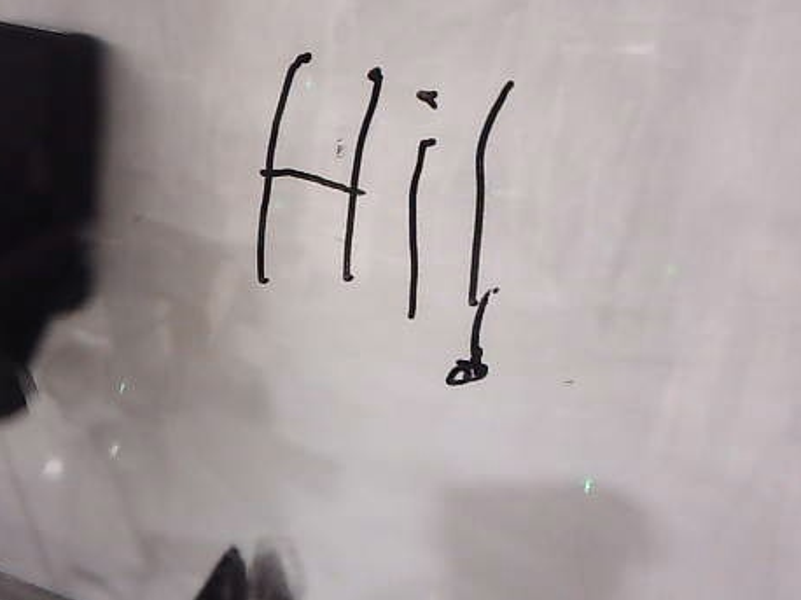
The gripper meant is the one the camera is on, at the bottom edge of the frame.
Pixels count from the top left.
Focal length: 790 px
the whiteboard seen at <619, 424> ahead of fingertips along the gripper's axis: 16.8 cm
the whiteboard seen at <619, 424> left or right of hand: right
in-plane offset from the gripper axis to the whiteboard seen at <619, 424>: 12.2 cm to the right; 13.0 cm down
